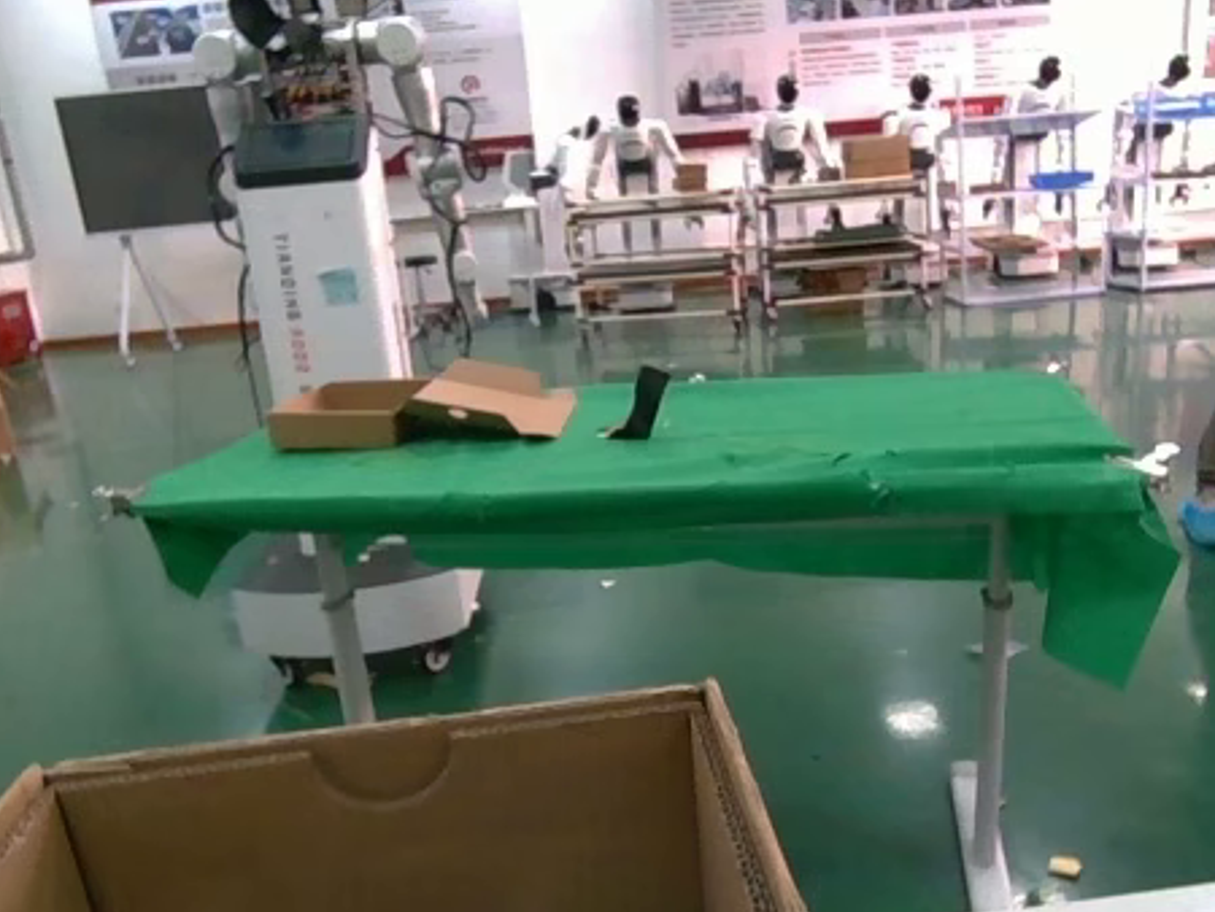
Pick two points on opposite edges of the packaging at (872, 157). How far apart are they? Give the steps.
Real size ≈ 39.6 cm
Edge pixels: (843, 159), (907, 155)
Apparent size = √((907 - 843)² + (159 - 155)²) = 64 px
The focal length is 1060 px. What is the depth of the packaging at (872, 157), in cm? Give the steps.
Depth = focal length × real size / apparent size = 1060 × 39.6 / 64 = 655.9 cm
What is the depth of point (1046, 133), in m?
6.406
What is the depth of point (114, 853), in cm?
37.3
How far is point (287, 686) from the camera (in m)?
2.381
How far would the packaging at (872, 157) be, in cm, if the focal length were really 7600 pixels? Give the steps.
Depth = focal length × real size / apparent size = 7600 × 39.6 / 64 = 4702.5 cm
